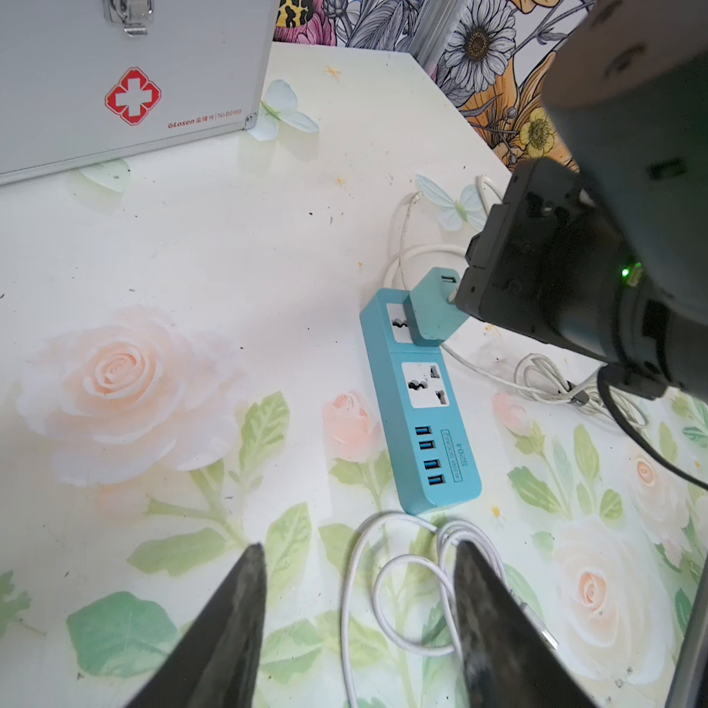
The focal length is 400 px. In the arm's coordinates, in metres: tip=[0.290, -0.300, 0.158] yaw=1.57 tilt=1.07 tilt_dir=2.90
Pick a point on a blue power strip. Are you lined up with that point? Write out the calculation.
Blue power strip: pixel (386, 379)
Where the gripper would land, going straight down: (249, 588)
Offset right in the image ≈ 0.081 m
Offset up in the image ≈ 0.129 m
Image right, in the arm's axes = (cos(yaw), sin(yaw)) = (cos(1.57), sin(1.57)) = (0.001, 1.000)
Image up, in the arm's axes = (-sin(yaw), cos(yaw)) = (-1.000, 0.001)
Move = offset right × image right + offset up × image up = 0.081 × (0.001, 1.000) + 0.129 × (-1.000, 0.001) = (-0.129, 0.081) m
Target = tip + move = (0.290, -0.300) + (-0.129, 0.081) = (0.161, -0.219) m
Distance to move = √((-0.129)² + 0.081²) = 0.152 m
Lined up (within 0.02 m)? 0.152 ≥ 0.02, so no
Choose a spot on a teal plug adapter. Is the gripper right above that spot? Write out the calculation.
Teal plug adapter: pixel (433, 307)
Where the gripper would land, going straight down: (249, 588)
Offset right in the image ≈ 0.098 m
Offset up in the image ≈ 0.166 m
Image right, in the arm's axes = (cos(yaw), sin(yaw)) = (cos(1.57), sin(1.57)) = (0.001, 1.000)
Image up, in the arm's axes = (-sin(yaw), cos(yaw)) = (-1.000, 0.001)
Move = offset right × image right + offset up × image up = 0.098 × (0.001, 1.000) + 0.166 × (-1.000, 0.001) = (-0.166, 0.098) m
Target = tip + move = (0.290, -0.300) + (-0.166, 0.098) = (0.124, -0.202) m
Distance to move = √((-0.166)² + 0.098²) = 0.193 m
Lined up (within 0.02 m)? 0.193 ≥ 0.02, so no
